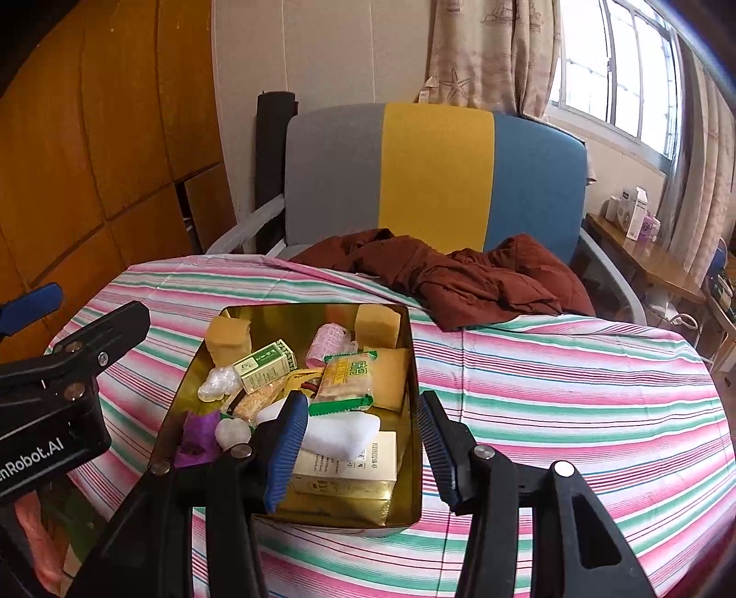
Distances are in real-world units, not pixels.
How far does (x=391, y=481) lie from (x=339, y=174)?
0.963 metres

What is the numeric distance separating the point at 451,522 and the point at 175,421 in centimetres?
32.3

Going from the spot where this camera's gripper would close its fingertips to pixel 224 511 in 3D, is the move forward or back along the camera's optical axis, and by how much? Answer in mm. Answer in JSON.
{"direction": "back", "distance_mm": 80}

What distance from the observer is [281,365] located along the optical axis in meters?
0.327

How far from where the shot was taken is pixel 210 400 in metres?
0.317

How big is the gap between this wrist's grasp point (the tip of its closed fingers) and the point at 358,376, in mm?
132

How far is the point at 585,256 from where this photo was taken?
3.250ft

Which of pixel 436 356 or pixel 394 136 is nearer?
pixel 436 356

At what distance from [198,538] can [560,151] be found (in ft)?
4.192

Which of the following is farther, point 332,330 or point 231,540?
point 332,330

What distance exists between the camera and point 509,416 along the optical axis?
0.997 feet

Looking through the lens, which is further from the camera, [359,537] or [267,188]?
[267,188]

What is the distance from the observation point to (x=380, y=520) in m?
0.221

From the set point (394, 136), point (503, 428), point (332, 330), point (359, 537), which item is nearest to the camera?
point (359, 537)

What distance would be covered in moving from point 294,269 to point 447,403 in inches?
15.29

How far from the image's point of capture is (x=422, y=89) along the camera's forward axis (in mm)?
811

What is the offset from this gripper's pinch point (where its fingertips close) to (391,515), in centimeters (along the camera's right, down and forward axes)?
(2.7, 15.1, 9.6)

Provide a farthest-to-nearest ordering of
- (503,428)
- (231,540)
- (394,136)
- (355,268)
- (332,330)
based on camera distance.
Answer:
(394,136), (355,268), (332,330), (503,428), (231,540)

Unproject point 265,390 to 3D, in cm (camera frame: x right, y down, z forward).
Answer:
(-11.7, 8.4, 32.0)

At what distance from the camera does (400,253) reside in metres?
0.487

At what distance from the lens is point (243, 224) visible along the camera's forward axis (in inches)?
32.86

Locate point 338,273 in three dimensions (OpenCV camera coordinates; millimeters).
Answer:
(-45, -90, 529)

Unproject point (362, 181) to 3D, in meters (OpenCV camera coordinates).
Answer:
(0.000, -0.485, 0.895)

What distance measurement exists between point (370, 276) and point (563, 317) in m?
0.375

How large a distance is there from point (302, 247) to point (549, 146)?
1.008 m

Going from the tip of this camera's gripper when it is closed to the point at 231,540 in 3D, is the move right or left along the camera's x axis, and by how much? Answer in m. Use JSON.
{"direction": "left", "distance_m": 0.029}

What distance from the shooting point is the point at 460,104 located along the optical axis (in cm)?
79.2
